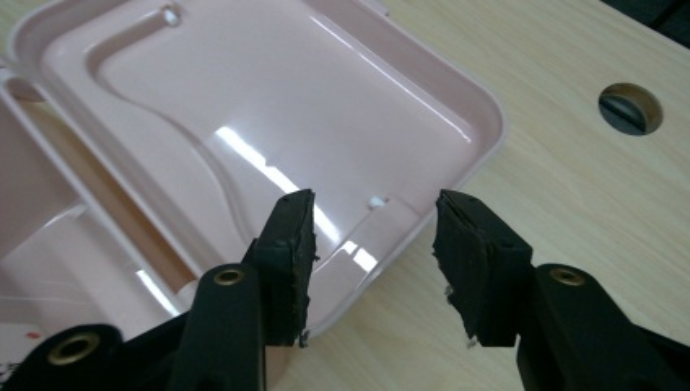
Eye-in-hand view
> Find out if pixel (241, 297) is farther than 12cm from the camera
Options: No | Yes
No
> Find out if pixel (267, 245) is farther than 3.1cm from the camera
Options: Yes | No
Yes
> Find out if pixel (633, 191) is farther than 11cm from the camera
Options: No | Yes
Yes
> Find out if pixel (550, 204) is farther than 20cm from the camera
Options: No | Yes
Yes
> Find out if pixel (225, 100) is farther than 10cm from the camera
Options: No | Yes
Yes
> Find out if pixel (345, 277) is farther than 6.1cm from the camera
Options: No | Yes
Yes
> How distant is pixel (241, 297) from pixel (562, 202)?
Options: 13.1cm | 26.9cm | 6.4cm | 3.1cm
26.9cm
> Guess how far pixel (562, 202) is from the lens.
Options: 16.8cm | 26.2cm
26.2cm
